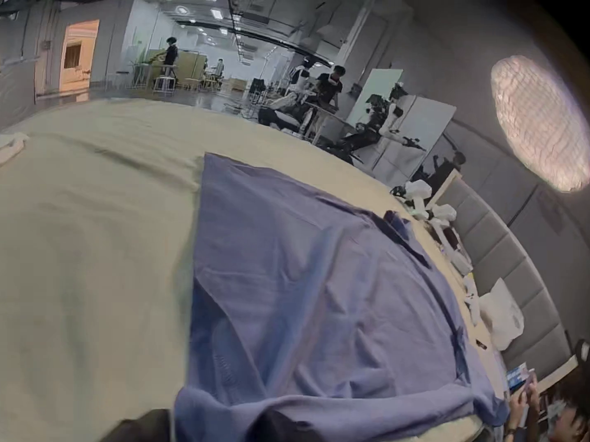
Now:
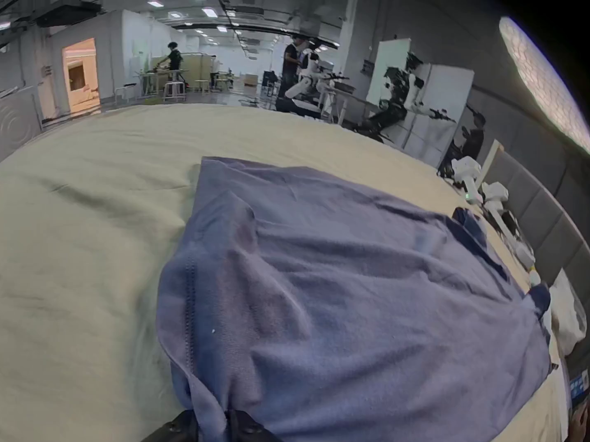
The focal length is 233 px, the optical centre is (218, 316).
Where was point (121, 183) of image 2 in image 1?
[151, 158]
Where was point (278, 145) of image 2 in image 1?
[256, 152]
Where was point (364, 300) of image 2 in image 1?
[293, 234]
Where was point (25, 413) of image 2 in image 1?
[104, 254]
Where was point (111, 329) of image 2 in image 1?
[162, 223]
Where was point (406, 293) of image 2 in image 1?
[322, 239]
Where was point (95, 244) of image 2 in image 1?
[143, 187]
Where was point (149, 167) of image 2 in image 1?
[168, 152]
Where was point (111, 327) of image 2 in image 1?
[162, 222]
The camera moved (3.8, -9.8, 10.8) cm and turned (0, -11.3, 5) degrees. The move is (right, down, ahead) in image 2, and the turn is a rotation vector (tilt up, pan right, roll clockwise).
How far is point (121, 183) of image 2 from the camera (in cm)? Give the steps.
In image 1: (151, 158)
Lens distortion: too large to triangulate
Depth by eye ~ 20.7 cm
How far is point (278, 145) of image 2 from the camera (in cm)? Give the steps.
In image 1: (256, 152)
Lens distortion: too large to triangulate
Depth by eye ~ 30.7 cm
